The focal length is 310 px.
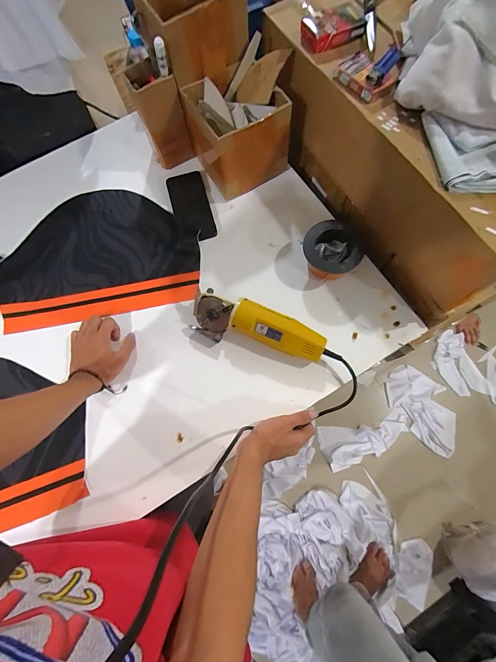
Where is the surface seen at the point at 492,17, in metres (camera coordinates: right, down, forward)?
(0.318, -0.408, 0.406)

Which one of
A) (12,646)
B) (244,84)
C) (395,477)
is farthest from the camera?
(395,477)

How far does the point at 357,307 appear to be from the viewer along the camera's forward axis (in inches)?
23.41

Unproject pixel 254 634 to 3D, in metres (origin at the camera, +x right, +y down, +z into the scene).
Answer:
(0.023, 1.043, 1.074)

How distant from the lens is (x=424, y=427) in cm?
127.2

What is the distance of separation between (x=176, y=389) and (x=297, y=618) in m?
1.049

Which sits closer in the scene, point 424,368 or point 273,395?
point 273,395

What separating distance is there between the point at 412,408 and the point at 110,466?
1197mm

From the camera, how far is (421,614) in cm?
108.0

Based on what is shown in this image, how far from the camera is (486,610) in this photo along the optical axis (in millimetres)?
984

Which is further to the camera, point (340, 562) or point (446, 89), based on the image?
point (340, 562)

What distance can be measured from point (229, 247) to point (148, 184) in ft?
0.835

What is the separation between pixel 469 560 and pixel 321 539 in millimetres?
478

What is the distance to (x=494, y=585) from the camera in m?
0.954

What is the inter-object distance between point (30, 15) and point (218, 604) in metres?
1.137

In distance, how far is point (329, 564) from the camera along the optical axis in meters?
1.120

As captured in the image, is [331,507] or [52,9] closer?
[52,9]

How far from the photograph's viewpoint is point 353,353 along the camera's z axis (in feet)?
1.887

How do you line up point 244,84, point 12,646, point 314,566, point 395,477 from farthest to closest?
point 395,477 > point 314,566 > point 244,84 > point 12,646

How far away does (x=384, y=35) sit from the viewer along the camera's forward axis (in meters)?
0.526

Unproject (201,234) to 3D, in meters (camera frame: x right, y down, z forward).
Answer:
(-0.097, -0.202, 0.652)

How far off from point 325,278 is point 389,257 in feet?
0.427

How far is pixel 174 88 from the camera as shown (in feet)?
1.884
